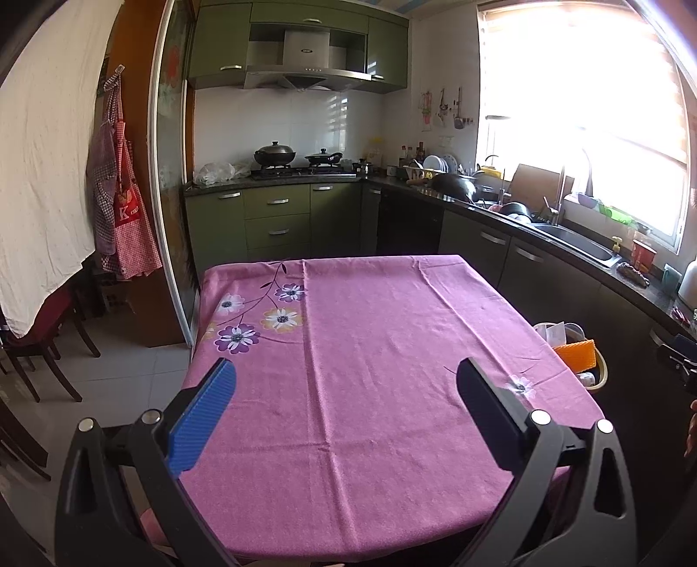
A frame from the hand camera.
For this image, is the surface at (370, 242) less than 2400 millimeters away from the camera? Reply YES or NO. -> YES
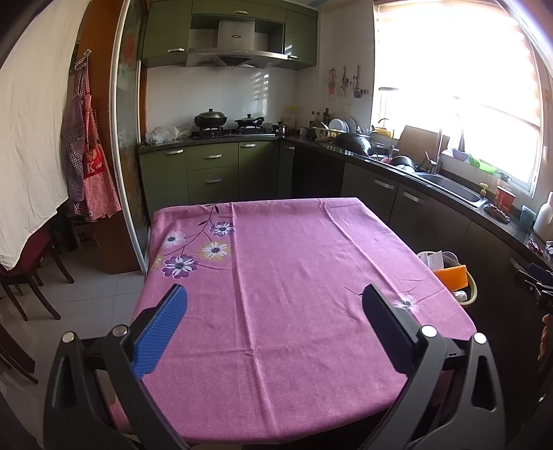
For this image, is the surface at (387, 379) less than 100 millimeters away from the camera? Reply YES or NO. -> NO
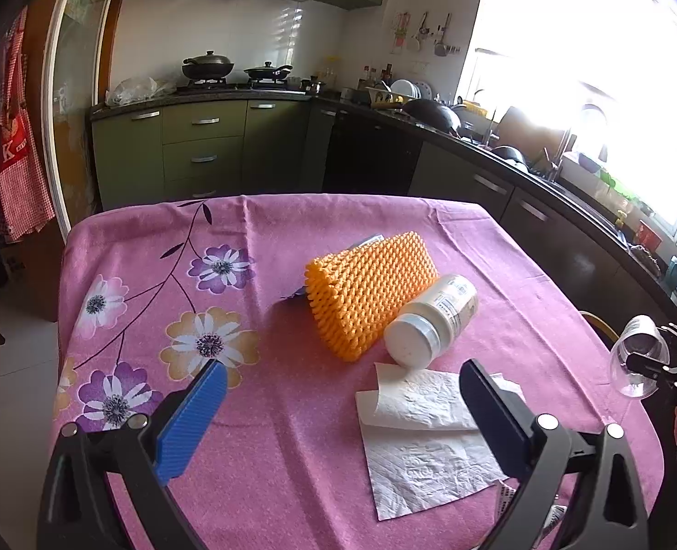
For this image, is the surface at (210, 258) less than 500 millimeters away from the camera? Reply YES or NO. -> YES
